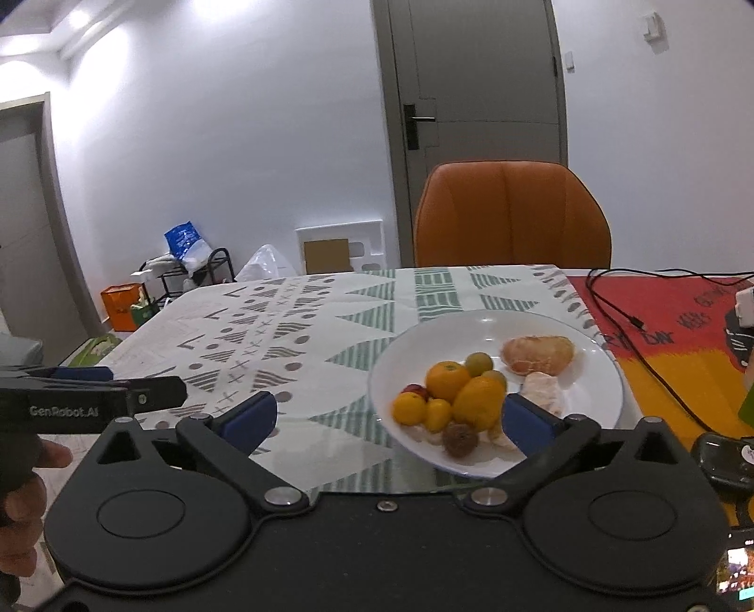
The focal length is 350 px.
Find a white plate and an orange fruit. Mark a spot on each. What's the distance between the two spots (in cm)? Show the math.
White plate: pixel (593, 387), depth ≈ 25.2 cm
Orange fruit: pixel (446, 377), depth ≈ 27.4 cm
Difference across the image ≈ 12.4 cm
Depth difference = 27.4 - 25.2 = 2.2 cm
Total distance = sqrt(difference across the image^2 + depth difference^2) = sqrt(12.4^2 + 2.2^2) = 12.6 cm
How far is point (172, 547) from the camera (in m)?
0.037
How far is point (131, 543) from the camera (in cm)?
3.5
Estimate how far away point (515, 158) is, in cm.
153.0
